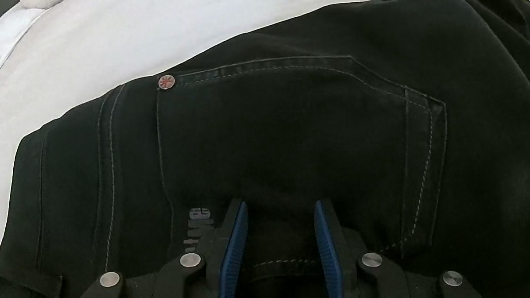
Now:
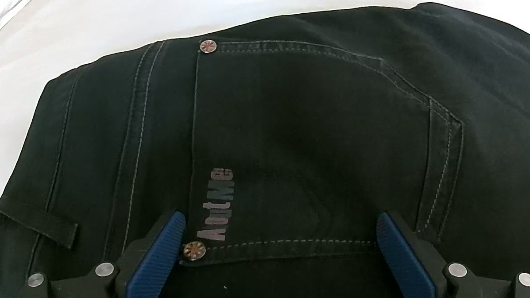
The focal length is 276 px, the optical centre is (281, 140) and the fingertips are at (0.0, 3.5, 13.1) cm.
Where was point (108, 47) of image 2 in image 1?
[77, 99]
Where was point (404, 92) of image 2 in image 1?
[374, 90]
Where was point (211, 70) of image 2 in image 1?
[171, 106]
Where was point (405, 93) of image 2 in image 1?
[376, 90]
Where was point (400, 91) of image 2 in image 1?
[370, 89]
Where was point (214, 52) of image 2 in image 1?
[173, 87]
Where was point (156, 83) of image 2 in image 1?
[118, 128]
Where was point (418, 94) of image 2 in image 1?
[391, 87]
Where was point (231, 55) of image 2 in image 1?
[190, 87]
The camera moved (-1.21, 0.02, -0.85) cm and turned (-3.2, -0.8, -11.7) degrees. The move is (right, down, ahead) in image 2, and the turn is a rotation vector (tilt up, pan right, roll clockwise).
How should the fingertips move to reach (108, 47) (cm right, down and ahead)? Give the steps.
Same point in image 1: (77, 99)
Lens distortion: too large to triangulate
Depth ≈ 25.1 cm
Right of the camera ≈ -19.3 cm
Down from the camera ≈ -10.3 cm
Offset = (right, down, depth) - fingertips = (-19.3, -10.3, 25.1) - (0.0, 3.5, 13.1) = (-19.3, -13.8, 12.0) cm
Would the fingertips close on that exact spot? no
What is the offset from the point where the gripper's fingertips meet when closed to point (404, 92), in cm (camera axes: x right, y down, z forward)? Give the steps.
Same point in image 1: (374, 90)
Lens distortion: too large to triangulate
Depth ≈ 13.6 cm
Right of the camera ≈ 6.6 cm
Down from the camera ≈ -2.5 cm
Offset = (right, down, depth) - fingertips = (6.6, -2.5, 13.6) - (0.0, 3.5, 13.1) = (6.6, -6.0, 0.5) cm
Would the fingertips close on that exact spot? no
